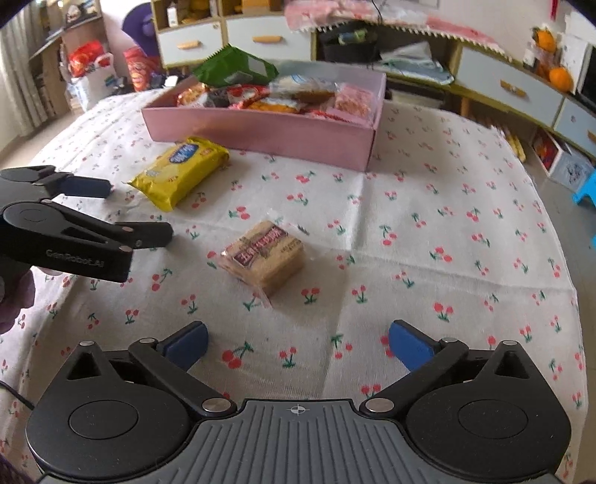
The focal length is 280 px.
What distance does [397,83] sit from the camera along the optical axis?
84.9cm

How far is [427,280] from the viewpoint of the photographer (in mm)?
166

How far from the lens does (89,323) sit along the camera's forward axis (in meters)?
0.15

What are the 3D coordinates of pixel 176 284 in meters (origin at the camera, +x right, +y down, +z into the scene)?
(-0.079, 0.018, 0.167)

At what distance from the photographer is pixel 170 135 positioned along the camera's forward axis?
10.32 inches

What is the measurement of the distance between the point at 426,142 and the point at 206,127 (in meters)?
0.24

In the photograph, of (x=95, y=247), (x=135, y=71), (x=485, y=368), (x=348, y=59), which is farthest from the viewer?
(x=135, y=71)

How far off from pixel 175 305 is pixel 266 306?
0.188 feet

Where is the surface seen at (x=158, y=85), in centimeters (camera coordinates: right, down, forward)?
(-71.5, -87.0, 108.2)

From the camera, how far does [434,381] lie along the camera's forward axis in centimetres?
6.4

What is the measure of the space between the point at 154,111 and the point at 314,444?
31.5 cm

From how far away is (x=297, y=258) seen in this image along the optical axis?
0.16 m

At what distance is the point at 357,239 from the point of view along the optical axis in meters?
0.19

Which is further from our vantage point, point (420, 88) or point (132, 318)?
point (420, 88)

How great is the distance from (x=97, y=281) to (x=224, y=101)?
23.3 centimetres

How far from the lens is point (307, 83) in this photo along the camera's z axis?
0.24 m

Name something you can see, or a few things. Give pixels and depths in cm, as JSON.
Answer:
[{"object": "wafer pack", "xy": [263, 255], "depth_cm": 15.6}]

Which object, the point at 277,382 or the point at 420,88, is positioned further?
the point at 420,88
